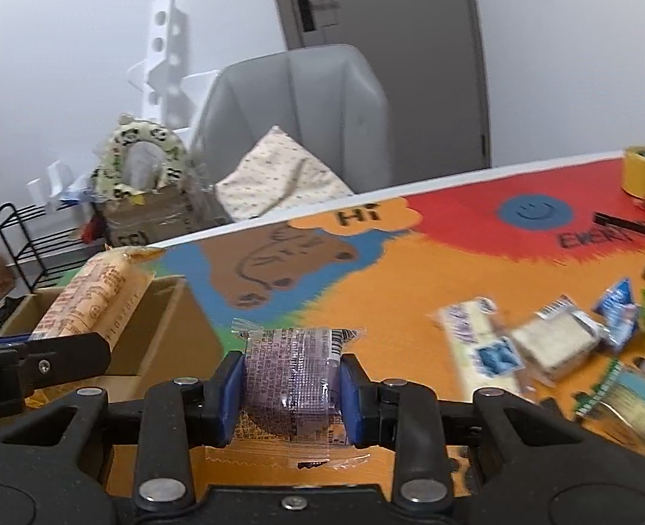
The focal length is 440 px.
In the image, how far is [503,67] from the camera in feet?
5.398

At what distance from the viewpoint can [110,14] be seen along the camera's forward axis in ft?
5.215

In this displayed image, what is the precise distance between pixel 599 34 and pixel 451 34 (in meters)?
0.942

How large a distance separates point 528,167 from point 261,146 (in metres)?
0.675

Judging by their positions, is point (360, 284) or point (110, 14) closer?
point (360, 284)

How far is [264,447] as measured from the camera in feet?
0.427

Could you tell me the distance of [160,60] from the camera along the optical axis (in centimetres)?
164.2

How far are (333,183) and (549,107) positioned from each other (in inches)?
35.60

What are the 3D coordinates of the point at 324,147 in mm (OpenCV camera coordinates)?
(8, -294, 1119)

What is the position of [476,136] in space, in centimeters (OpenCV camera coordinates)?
(75.8, -60.9, 203.8)

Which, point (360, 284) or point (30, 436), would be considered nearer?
point (30, 436)

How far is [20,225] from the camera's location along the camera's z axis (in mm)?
2022

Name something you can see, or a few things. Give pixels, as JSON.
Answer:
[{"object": "small purple-printed clear packet", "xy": [290, 374]}]

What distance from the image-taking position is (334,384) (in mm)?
129

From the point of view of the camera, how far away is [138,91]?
1791mm

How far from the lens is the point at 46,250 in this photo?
6.976 ft

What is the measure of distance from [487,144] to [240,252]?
1.850 m

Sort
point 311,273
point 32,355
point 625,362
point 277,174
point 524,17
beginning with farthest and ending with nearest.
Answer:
point 524,17, point 277,174, point 311,273, point 625,362, point 32,355
